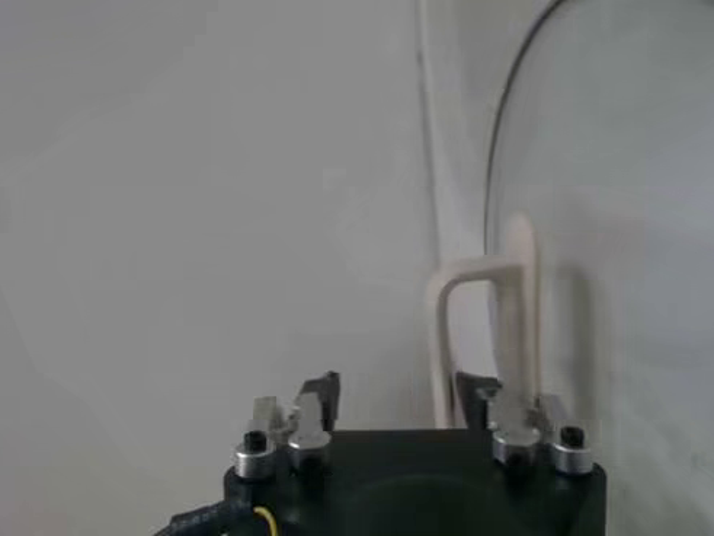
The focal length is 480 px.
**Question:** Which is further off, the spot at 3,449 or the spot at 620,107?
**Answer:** the spot at 3,449

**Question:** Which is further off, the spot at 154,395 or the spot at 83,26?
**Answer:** the spot at 154,395

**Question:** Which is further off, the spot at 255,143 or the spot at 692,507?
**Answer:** the spot at 255,143

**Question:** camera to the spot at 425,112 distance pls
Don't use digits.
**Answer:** five hundred sixty-five millimetres

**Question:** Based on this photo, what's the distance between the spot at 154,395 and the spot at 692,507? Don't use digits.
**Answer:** six hundred eighteen millimetres

